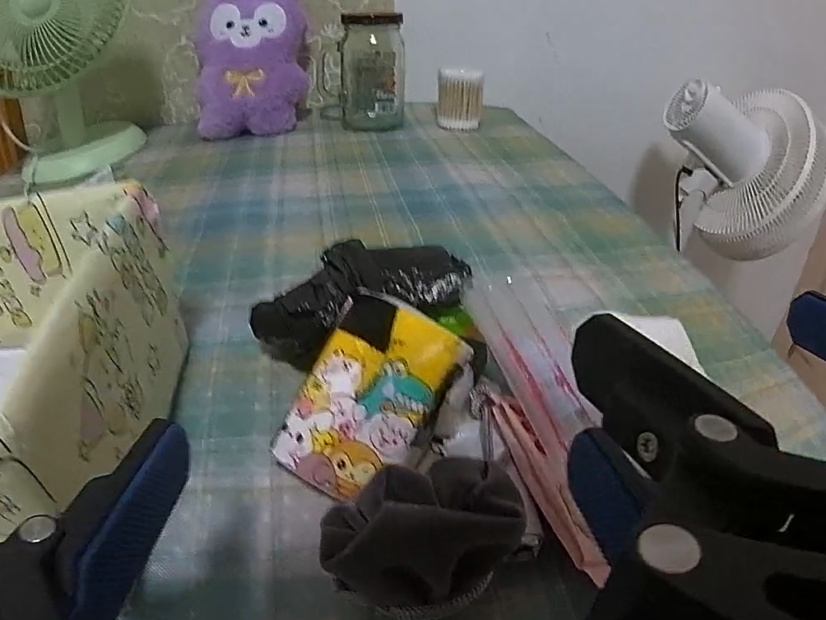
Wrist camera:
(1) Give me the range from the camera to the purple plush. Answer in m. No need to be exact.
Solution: 0.52
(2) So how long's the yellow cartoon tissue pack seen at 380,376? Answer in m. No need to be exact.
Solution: 0.07
